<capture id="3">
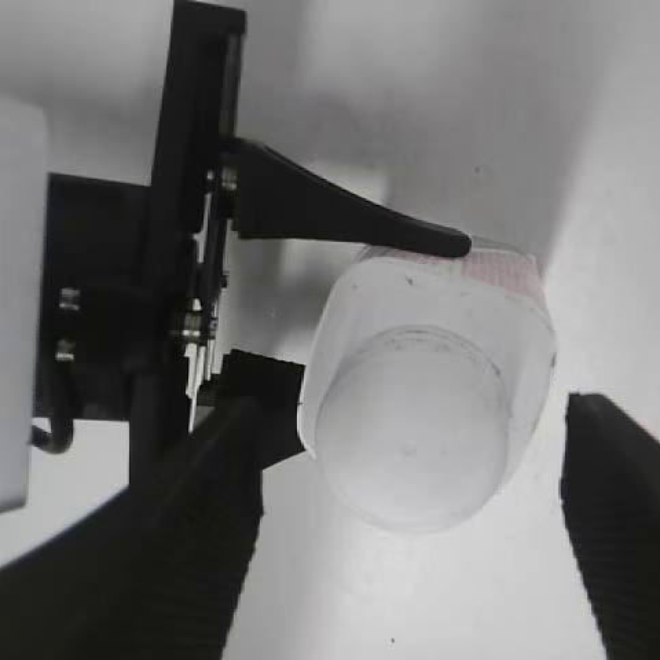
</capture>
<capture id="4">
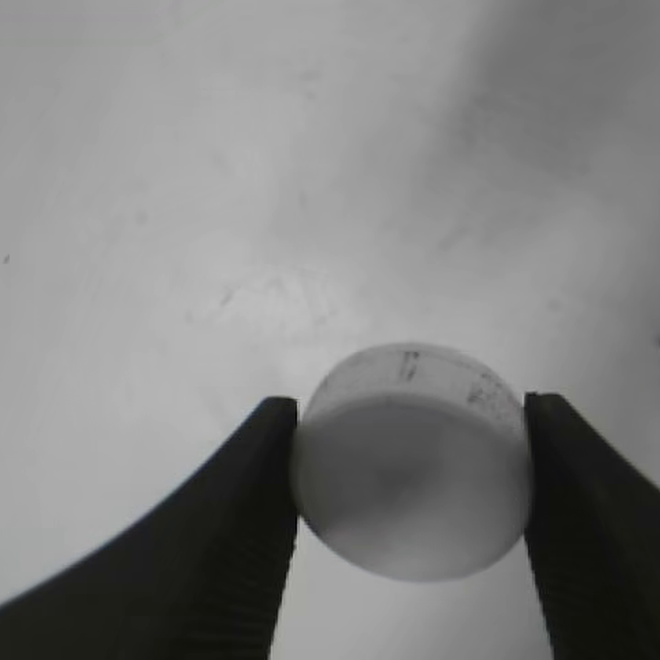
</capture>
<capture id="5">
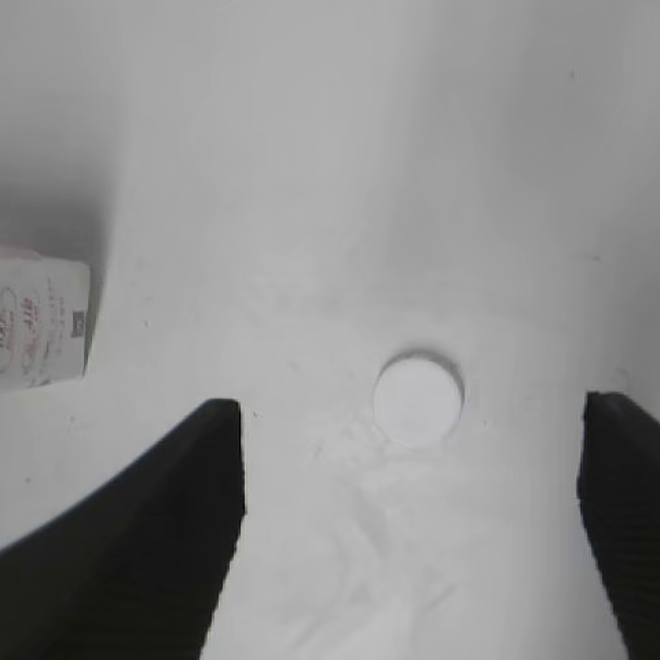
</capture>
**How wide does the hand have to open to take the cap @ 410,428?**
Best guess: 4.0 centimeters.

